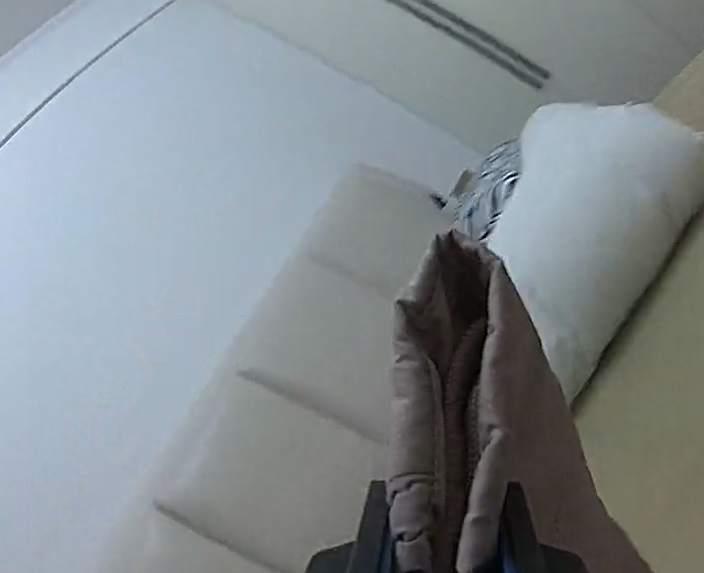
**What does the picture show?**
A gripper holds up a brownish-pink fabric item beside a bed with a white pillow and a pale padded headboard.

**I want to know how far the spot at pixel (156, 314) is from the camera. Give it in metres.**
1.85 m.

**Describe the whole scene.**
A tilted view shows a bed with a pale padded headboard against a light wall, and a white pillow resting on a yellowish surface. In front, dark gripper fingers hold a brownish-pink piece of fabric with what looks like a zipper. A patterned dark and white cloth is partly visible behind the pillow.

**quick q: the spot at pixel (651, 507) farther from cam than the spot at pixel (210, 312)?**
No.

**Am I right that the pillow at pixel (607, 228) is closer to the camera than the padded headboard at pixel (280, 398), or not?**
Yes.

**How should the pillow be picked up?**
Pinch a corner or edge firmly and lift it slowly, since it is soft and will sag.

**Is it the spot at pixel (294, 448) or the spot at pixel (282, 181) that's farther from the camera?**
The spot at pixel (282, 181).

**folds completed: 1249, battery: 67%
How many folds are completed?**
1249 folds

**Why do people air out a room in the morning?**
It lets stale, humid air out and brings fresh air in.

